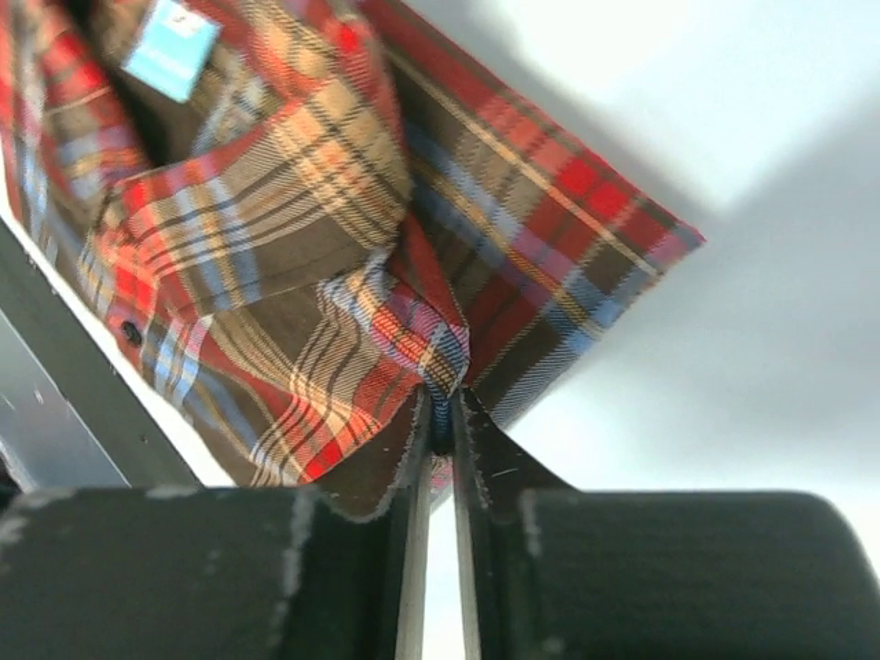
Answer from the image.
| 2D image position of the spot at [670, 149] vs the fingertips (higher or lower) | higher |
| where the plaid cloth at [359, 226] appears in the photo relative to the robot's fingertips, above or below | above |
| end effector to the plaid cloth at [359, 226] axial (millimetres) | 32 |
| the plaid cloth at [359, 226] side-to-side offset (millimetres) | left by 21 |
